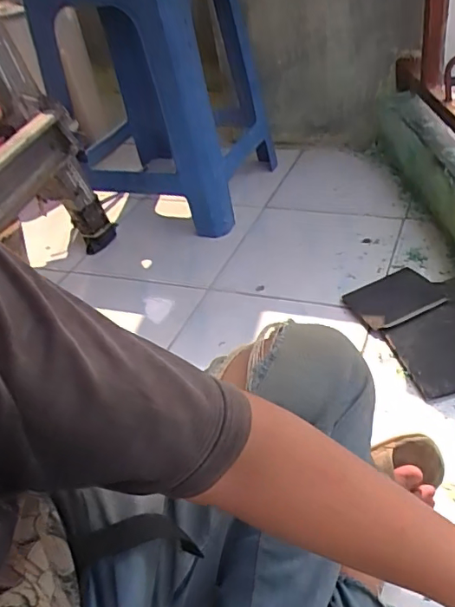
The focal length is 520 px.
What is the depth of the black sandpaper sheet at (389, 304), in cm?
85.8
